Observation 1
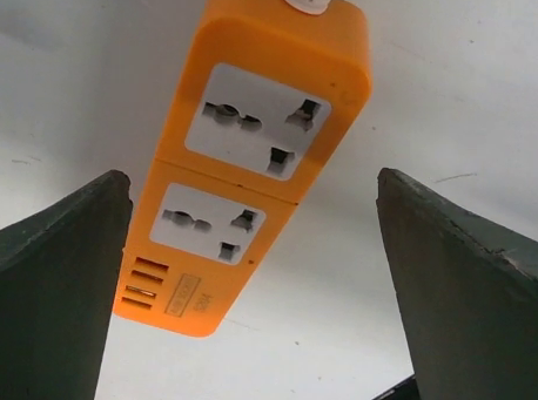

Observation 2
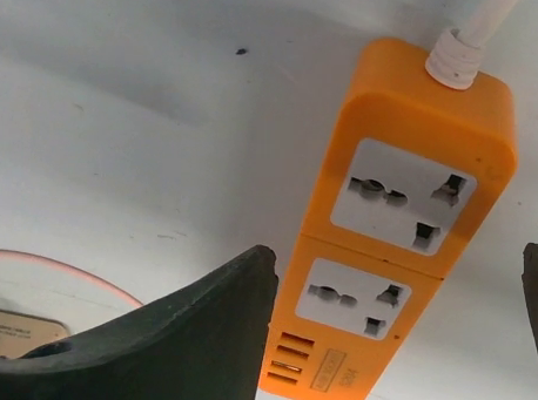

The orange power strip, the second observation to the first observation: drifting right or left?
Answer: left
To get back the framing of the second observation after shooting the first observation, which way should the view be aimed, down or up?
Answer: up
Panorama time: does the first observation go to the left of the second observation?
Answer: no
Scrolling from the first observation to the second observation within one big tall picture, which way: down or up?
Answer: up
